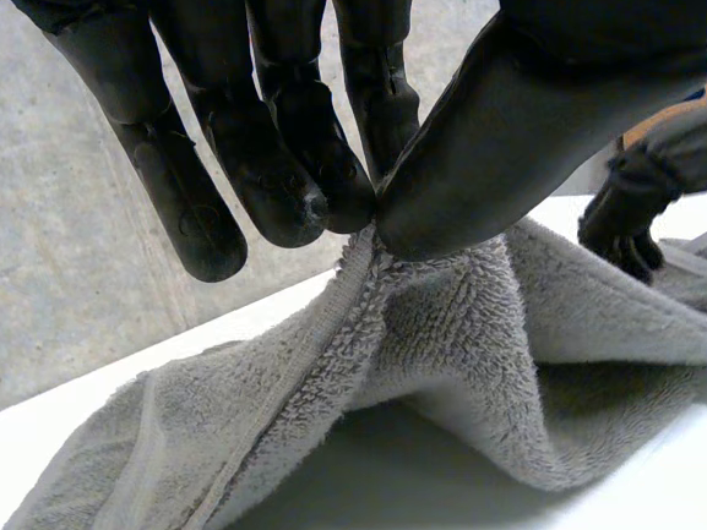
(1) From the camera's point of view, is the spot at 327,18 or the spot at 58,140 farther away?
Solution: spot at 327,18
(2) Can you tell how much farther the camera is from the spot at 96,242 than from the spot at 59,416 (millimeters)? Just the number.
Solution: 90
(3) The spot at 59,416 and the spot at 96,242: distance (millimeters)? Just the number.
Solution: 201
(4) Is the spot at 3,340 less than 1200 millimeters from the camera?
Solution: Yep
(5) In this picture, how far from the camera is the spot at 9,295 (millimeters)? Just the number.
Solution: 521
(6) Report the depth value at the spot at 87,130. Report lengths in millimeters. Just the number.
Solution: 557
